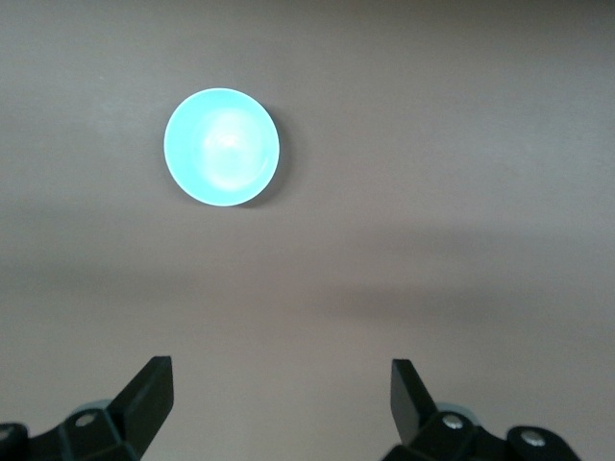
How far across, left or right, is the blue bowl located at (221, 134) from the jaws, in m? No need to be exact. 0.09 m to the left or so.
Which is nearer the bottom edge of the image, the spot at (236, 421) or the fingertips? The spot at (236, 421) is nearer the bottom of the image than the fingertips.
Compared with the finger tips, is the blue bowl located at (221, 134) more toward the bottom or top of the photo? The blue bowl located at (221, 134) is nearer the top of the photo than the finger tips.
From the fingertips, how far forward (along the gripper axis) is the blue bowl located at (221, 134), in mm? 271 mm ahead.
